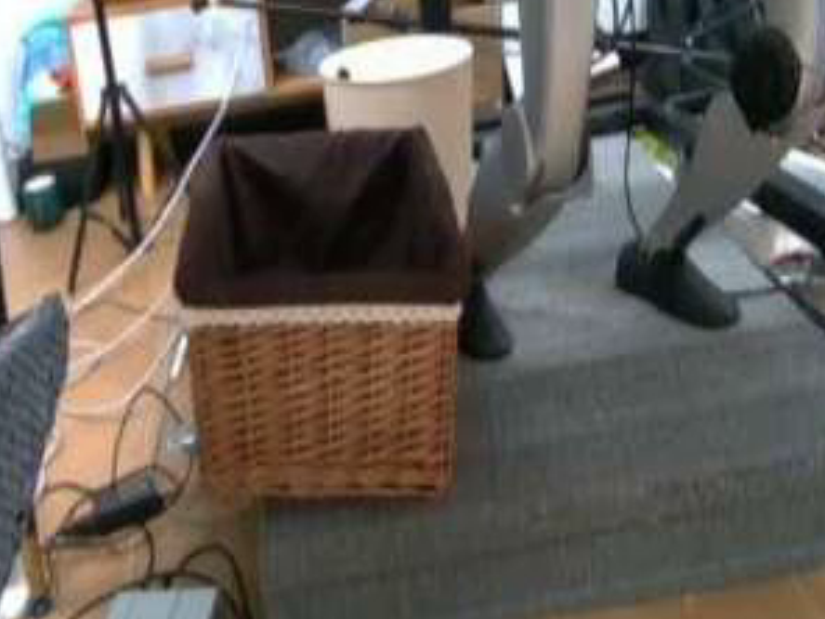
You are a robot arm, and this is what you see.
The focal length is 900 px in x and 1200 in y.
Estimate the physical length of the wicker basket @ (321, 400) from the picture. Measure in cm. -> approx. 28.6 centimetres
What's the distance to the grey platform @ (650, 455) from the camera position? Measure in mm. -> approx. 1050 millimetres
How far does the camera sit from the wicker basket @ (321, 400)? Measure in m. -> approx. 0.992 metres
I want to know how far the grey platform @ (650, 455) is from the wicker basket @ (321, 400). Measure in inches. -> approx. 15.4 inches
